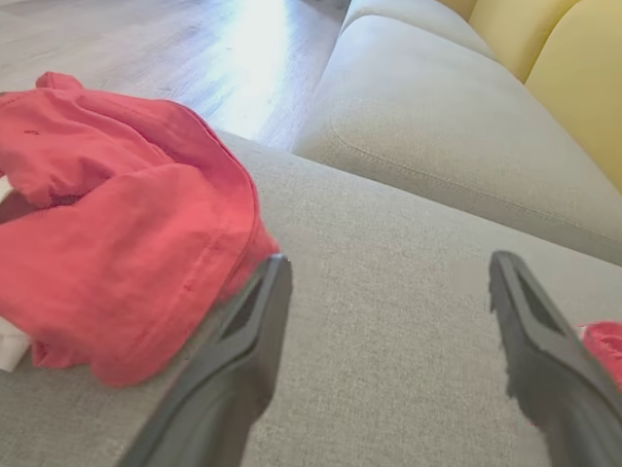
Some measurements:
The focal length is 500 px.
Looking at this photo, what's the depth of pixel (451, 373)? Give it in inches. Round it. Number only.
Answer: 11
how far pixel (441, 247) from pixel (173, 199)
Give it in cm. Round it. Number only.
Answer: 22
